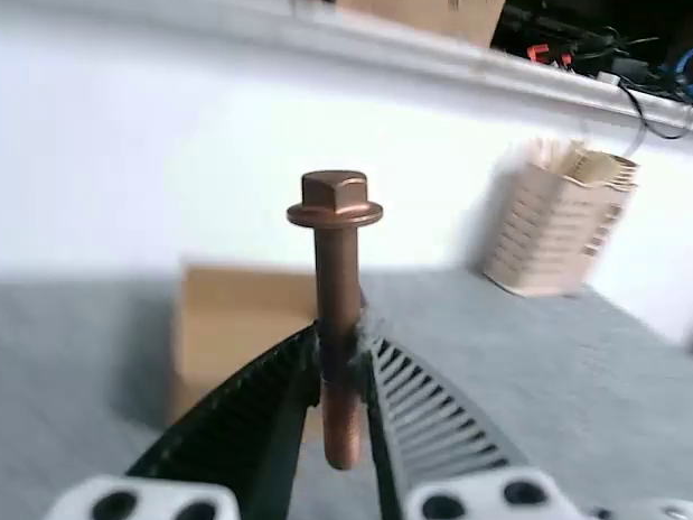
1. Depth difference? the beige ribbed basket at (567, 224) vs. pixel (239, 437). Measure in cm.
56.1
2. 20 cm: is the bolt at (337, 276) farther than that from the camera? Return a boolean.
False
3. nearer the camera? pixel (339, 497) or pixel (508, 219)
pixel (339, 497)
